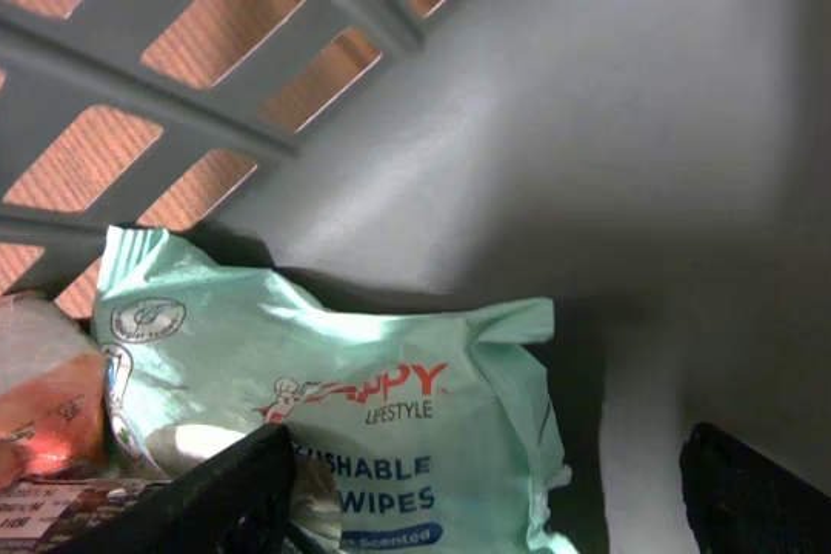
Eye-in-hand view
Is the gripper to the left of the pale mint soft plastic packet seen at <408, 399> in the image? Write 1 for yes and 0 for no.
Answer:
0
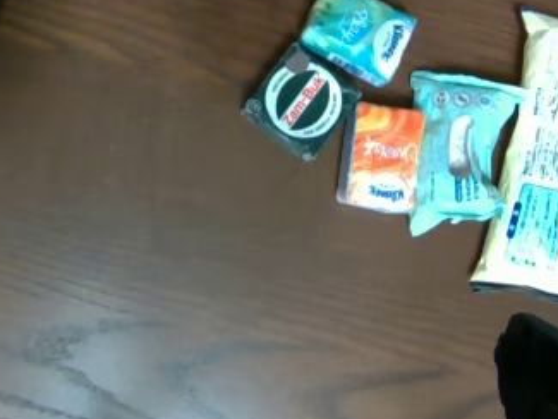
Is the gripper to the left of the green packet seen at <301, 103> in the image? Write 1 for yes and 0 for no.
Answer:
1
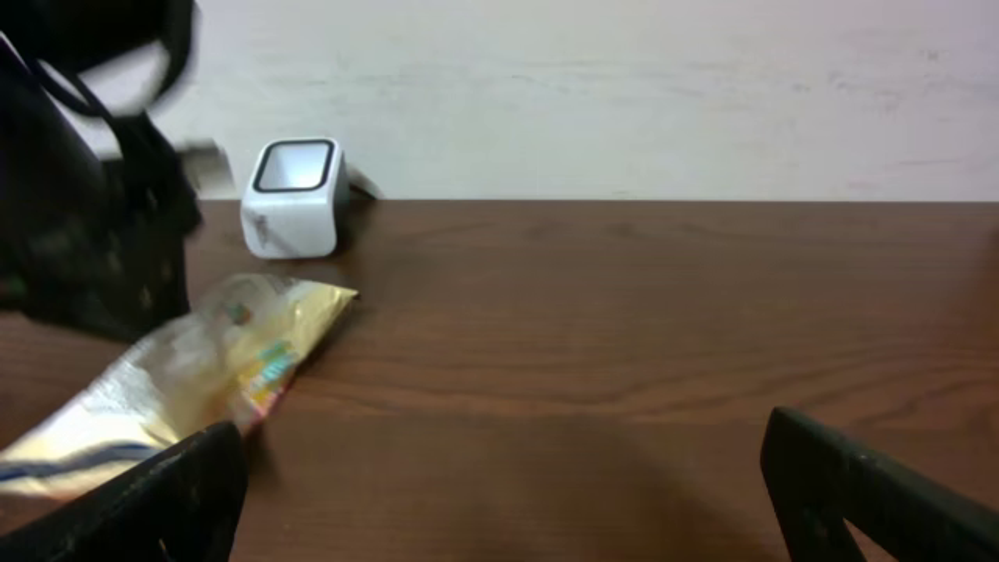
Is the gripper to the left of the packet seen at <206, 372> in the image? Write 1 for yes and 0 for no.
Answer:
0
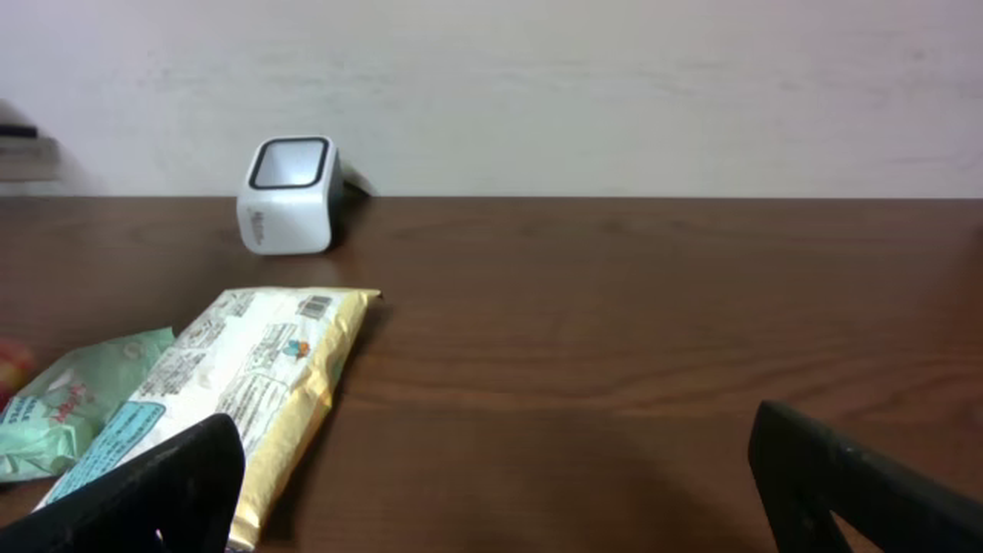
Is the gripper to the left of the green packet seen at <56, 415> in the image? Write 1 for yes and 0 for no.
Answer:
0
